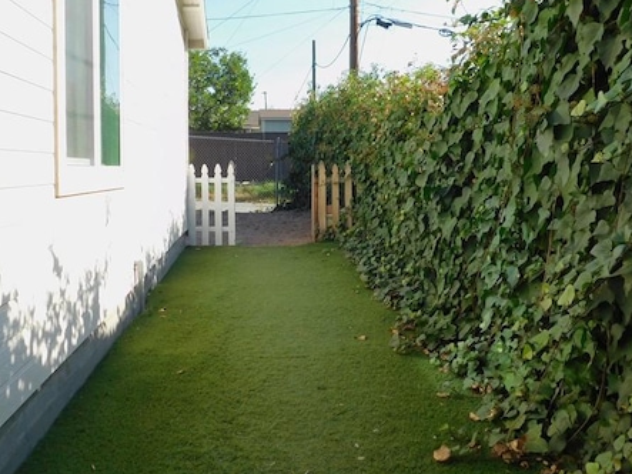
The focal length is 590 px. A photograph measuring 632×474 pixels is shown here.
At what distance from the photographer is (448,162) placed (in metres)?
4.17

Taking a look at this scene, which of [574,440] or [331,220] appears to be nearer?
[574,440]

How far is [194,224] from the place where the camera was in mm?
9859

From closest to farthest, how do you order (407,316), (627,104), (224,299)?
(627,104) → (407,316) → (224,299)

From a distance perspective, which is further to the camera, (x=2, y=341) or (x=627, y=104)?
(x=2, y=341)

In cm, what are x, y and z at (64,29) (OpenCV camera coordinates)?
(-149, -123, 338)

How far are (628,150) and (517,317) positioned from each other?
1.23 m

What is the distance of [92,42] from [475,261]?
294 cm

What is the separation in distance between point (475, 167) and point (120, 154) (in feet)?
9.29

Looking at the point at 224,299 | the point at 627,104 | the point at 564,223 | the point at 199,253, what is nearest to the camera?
the point at 627,104

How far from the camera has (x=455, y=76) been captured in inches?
148

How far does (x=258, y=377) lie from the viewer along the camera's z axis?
3.84m

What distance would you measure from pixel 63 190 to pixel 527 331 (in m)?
2.59

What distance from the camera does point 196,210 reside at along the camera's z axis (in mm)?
10211

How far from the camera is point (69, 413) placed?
334 cm

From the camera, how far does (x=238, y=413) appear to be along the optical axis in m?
3.33

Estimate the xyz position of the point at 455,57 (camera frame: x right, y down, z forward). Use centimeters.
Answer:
(87, -111, 365)

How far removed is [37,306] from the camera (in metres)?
2.96

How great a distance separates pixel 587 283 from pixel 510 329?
1188 mm

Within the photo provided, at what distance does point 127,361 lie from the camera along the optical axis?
4.16 meters

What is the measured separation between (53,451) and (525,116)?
2.77 meters

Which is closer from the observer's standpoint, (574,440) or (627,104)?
(627,104)

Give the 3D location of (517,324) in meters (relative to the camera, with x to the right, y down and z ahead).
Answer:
(0.98, 0.43, 2.96)
